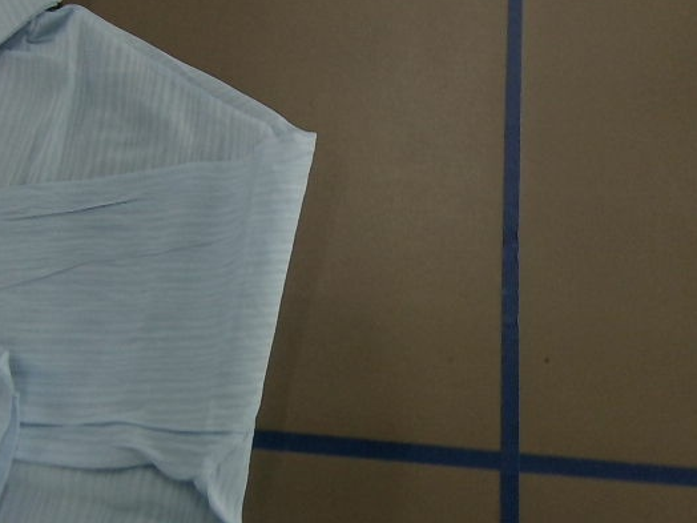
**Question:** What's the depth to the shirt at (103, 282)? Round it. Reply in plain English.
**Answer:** The distance between the lens and the shirt at (103, 282) is 34 centimeters.

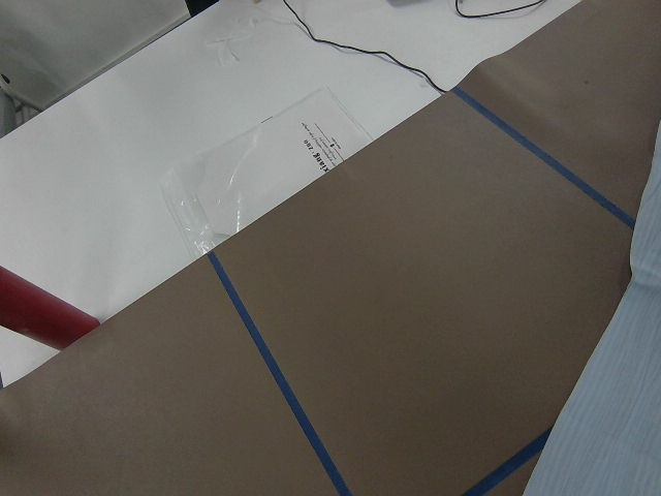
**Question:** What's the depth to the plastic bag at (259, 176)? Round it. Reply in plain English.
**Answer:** The distance between the lens and the plastic bag at (259, 176) is 81 centimeters.

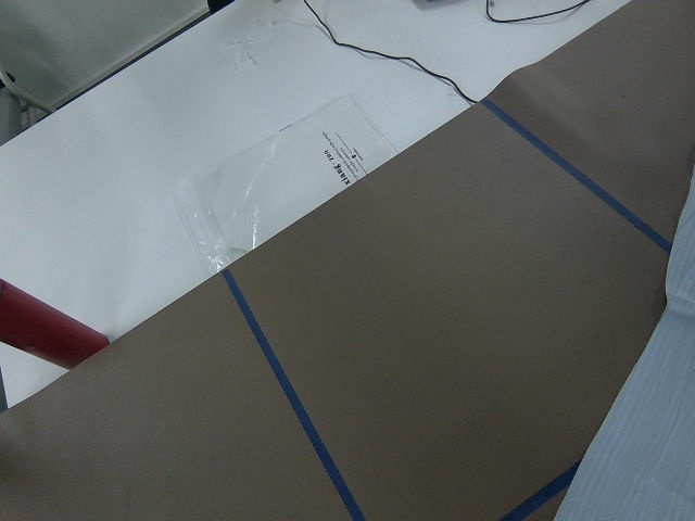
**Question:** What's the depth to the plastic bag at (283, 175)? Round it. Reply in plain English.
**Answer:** The distance between the lens and the plastic bag at (283, 175) is 82 centimeters.

